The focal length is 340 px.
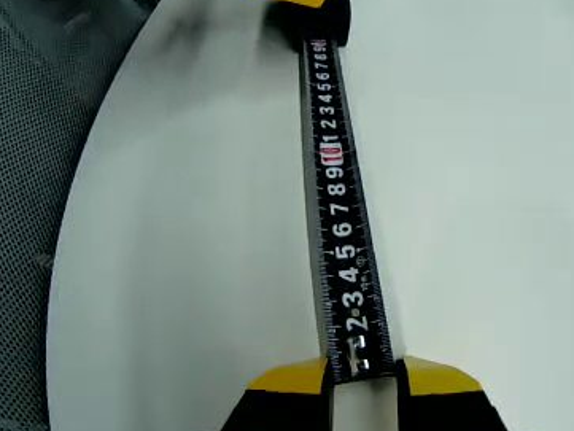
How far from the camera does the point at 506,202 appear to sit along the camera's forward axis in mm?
138

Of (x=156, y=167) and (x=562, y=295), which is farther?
(x=156, y=167)

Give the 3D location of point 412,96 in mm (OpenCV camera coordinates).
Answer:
(72, -70, 179)

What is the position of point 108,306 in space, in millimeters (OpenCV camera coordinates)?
(-98, 48, 160)

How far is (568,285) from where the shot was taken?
11.3 centimetres

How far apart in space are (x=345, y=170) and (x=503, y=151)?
0.088 metres

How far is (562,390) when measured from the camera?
95 millimetres

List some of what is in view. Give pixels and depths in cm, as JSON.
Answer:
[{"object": "blade", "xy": [339, 209], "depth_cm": 14.6}]

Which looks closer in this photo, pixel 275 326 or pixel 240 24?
pixel 275 326

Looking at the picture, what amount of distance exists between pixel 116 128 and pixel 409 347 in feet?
0.762

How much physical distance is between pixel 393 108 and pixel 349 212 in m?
0.075

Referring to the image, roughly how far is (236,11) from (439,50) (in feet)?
0.596

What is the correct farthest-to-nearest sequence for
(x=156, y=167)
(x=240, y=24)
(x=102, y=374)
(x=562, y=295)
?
(x=240, y=24), (x=156, y=167), (x=102, y=374), (x=562, y=295)

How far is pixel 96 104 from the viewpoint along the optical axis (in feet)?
0.854

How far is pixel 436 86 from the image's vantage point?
0.179 m

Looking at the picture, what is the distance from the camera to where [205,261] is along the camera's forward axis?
159mm

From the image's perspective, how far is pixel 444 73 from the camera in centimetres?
18.3

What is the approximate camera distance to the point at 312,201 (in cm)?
15.4
